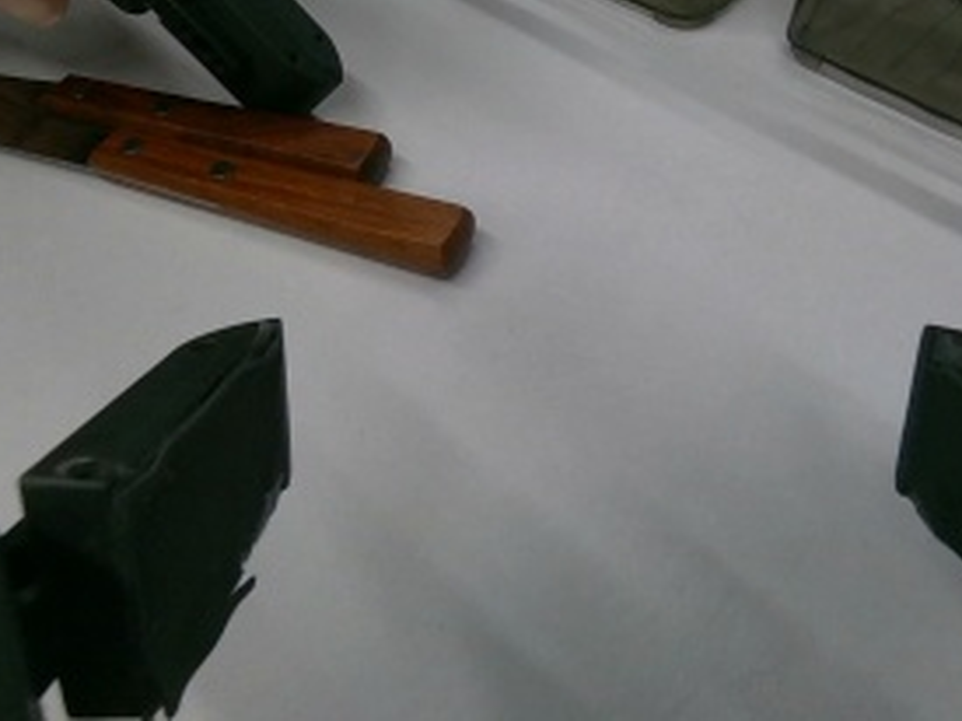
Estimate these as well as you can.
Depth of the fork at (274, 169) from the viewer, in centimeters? 17.8 centimeters
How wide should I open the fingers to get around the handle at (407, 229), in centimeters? 1.4 centimeters
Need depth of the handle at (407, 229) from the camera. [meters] 0.163 meters
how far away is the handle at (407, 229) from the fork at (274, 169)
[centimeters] 4.0 centimeters
